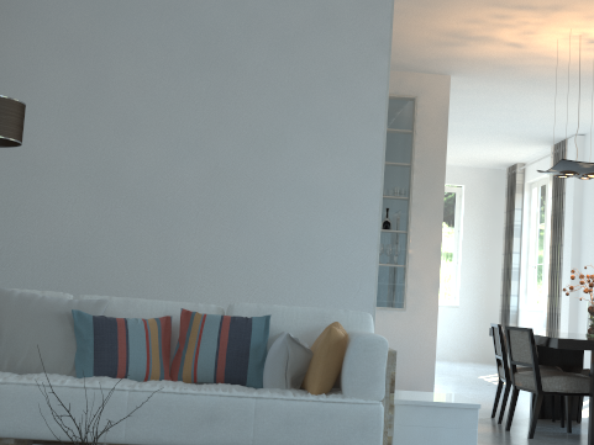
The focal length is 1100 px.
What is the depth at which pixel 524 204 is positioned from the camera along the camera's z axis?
17.2 meters

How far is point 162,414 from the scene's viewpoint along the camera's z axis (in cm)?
452

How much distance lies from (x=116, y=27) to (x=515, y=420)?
4.75 metres

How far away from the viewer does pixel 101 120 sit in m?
6.29

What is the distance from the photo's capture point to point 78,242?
6246 mm

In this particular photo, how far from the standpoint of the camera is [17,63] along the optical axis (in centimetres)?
630

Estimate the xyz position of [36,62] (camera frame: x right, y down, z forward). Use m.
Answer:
(-1.49, -0.92, 6.30)

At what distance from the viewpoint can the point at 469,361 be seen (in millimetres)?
18039

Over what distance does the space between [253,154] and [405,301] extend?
4.89 metres

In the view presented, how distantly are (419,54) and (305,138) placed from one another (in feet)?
13.7

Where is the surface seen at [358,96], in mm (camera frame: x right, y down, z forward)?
(361, -736, 6357)

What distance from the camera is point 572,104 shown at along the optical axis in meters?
12.1

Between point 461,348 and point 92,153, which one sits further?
point 461,348

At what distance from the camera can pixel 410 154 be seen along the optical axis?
11.0m

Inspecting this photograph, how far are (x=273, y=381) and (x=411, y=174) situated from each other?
634 cm

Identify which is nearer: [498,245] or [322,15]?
[322,15]

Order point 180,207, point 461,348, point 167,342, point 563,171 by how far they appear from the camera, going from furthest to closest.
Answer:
point 461,348
point 563,171
point 180,207
point 167,342

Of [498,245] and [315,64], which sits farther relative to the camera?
[498,245]

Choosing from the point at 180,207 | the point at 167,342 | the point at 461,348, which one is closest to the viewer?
the point at 167,342

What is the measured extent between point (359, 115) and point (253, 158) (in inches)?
26.3

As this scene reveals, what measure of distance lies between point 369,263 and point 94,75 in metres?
1.91

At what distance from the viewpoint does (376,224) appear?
6311mm

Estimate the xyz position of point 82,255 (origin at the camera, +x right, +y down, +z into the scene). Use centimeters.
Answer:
(-121, 19, 624)
